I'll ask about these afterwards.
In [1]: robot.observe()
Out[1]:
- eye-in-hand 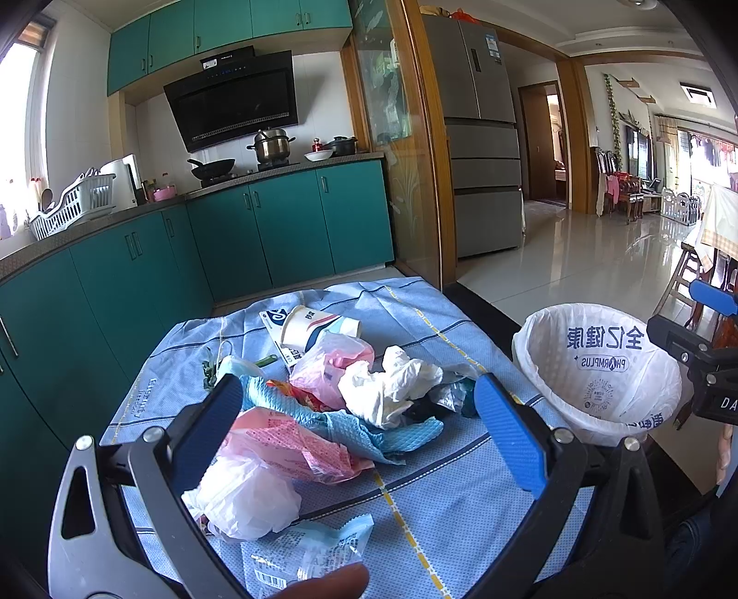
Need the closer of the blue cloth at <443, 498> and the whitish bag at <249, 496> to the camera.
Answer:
the whitish bag
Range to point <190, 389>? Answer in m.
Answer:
0.3m
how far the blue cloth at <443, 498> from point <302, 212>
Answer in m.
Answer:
1.7m
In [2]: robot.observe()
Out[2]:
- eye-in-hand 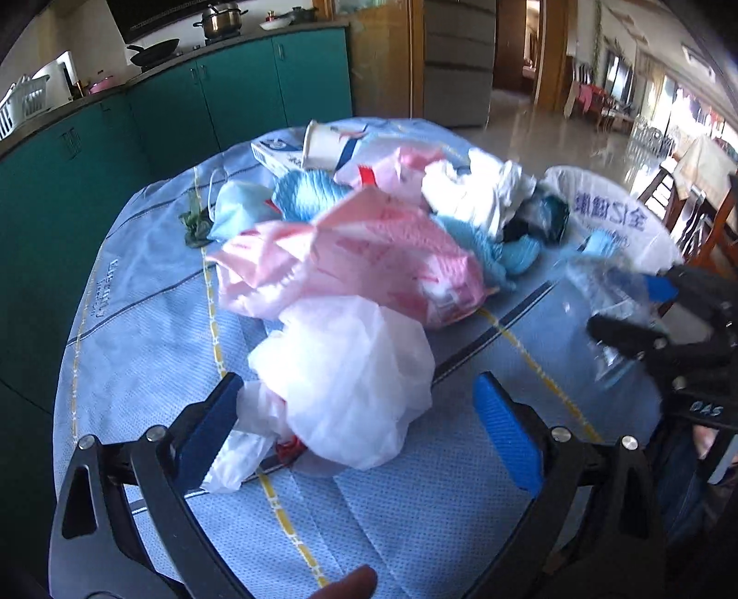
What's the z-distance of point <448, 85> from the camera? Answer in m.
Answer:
1.4m
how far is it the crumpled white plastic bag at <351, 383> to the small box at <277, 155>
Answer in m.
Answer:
0.3m
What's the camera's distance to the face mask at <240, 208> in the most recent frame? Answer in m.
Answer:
0.2m
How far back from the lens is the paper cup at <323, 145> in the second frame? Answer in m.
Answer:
0.3m
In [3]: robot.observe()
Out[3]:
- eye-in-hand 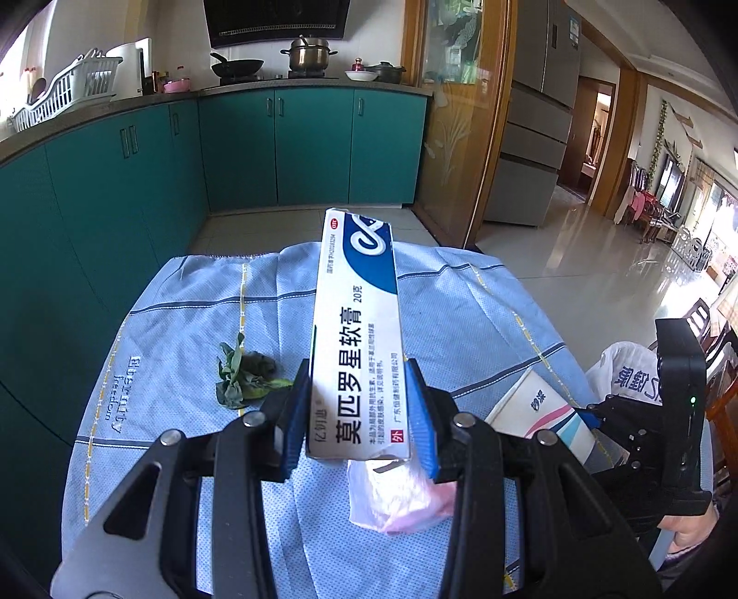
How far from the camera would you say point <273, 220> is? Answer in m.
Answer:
1.5m
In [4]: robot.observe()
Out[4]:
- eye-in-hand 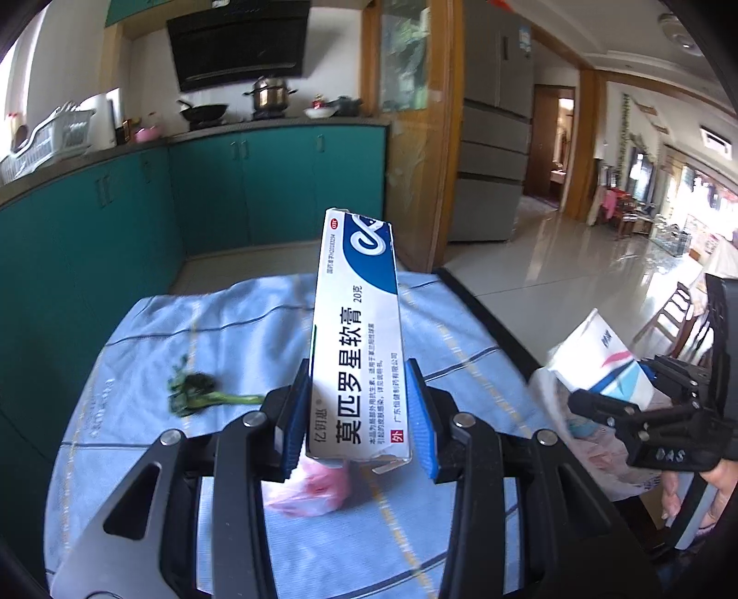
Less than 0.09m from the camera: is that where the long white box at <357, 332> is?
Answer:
nope
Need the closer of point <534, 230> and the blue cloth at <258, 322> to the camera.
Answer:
the blue cloth at <258, 322>
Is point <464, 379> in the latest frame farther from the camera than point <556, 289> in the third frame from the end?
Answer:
yep
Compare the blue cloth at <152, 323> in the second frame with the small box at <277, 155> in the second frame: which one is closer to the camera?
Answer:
the blue cloth
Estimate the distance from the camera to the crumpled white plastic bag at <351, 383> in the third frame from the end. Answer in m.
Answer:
0.1m
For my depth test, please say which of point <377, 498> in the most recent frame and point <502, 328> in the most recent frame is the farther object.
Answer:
point <502, 328> in the most recent frame
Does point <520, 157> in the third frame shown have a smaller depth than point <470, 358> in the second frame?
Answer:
nope
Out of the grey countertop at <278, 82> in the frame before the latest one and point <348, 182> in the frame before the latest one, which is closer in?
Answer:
the grey countertop at <278, 82> in the frame before the latest one
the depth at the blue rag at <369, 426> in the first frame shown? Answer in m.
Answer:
0.2m
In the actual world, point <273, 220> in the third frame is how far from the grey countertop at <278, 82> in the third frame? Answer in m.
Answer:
0.8m
